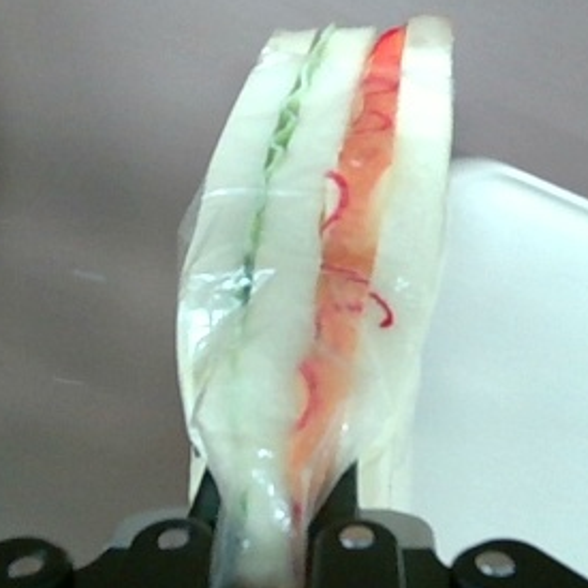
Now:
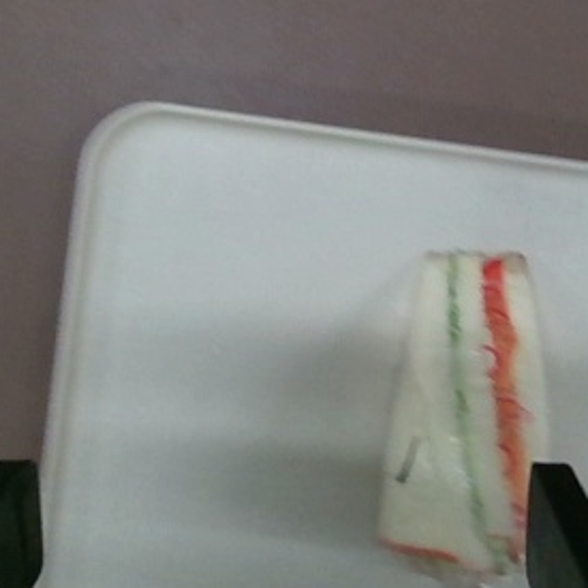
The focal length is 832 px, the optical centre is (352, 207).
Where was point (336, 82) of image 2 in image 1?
out of view
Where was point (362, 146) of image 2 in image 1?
out of view
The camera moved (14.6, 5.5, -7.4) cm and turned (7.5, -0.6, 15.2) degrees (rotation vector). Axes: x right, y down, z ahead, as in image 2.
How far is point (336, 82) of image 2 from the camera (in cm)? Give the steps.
In image 1: out of view, so can't triangulate
Depth by eye ≈ 38.5 cm
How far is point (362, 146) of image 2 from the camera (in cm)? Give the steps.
In image 1: out of view, so can't triangulate
Depth by eye ≈ 38.5 cm
